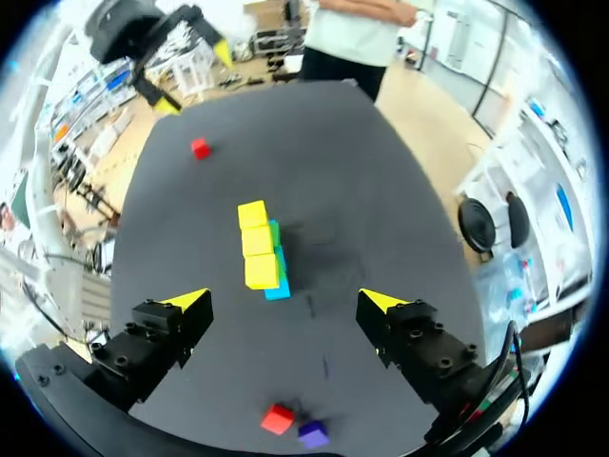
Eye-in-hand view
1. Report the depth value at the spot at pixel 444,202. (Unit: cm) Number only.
117.0
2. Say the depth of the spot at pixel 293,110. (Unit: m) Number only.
0.453
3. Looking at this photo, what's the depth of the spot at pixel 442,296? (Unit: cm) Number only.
24.0
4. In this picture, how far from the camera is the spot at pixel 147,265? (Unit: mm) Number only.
286
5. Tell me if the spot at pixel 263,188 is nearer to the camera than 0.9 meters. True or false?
true
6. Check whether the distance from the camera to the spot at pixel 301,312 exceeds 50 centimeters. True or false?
false
